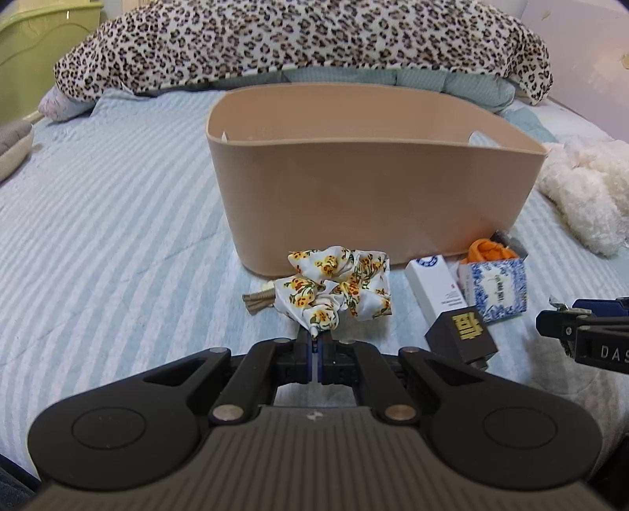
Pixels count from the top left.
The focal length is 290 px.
> For pixel (459, 90) and pixel (77, 202), whose distance to the camera is larger?
Pixel (459, 90).
> For pixel (284, 41) and pixel (302, 270), whose distance to the camera is larger?
Pixel (284, 41).
> For pixel (106, 436) and pixel (316, 257), whose distance to the camera is larger?
Pixel (316, 257).
> If I'm looking through this camera, how far away is pixel (261, 179)?
~6.4 inches.
> Kindly provide the distance between pixel (284, 41) and pixel (106, 436).
~30.5 inches.
